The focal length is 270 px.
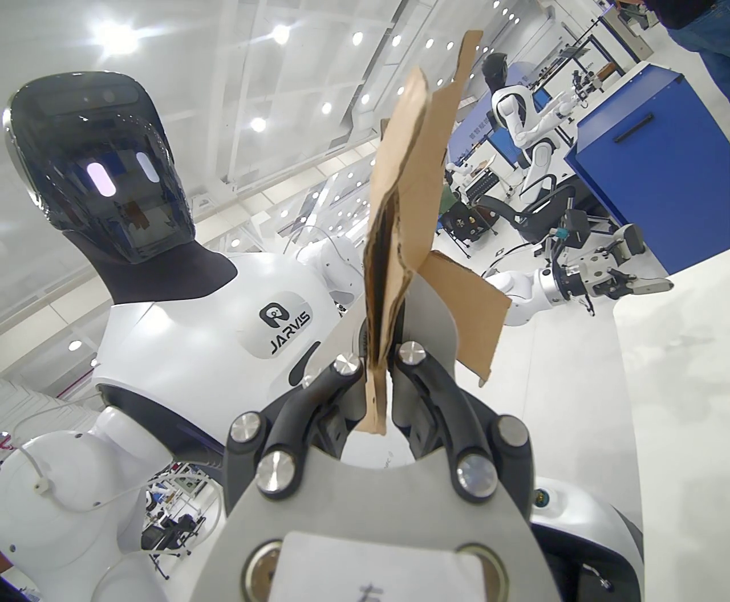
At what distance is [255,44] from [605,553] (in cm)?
525.8

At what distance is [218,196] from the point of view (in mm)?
4445

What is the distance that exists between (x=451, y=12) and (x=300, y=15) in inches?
129.85

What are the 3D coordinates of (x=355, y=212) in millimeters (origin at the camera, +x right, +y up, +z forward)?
(-362, 1827, 6542)

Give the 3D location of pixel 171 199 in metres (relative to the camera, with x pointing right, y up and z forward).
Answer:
(-0.249, 0.113, 0.330)

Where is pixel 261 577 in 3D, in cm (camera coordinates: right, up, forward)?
(-2.0, -5.1, 4.5)

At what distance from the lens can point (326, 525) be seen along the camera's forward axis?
52 millimetres

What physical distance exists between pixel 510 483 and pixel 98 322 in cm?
569.4

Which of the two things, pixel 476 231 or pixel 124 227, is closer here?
pixel 124 227

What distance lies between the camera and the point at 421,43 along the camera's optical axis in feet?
17.133

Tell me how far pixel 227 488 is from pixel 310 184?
6031 mm

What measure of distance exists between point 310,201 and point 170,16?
3.615 metres

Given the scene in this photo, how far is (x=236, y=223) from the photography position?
14.818 feet

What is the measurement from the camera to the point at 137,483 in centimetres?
27.5

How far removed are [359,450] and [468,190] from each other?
15.102 feet

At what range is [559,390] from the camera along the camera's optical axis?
1469 millimetres

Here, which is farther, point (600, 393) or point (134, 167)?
point (600, 393)

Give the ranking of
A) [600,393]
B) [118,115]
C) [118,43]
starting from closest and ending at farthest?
1. [118,115]
2. [600,393]
3. [118,43]

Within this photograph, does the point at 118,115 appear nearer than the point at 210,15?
Yes

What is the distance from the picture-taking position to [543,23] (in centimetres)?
449.5

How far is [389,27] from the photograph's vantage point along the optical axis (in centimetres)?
476.5

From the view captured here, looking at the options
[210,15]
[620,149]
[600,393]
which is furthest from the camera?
[210,15]

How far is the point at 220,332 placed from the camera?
31.1 cm
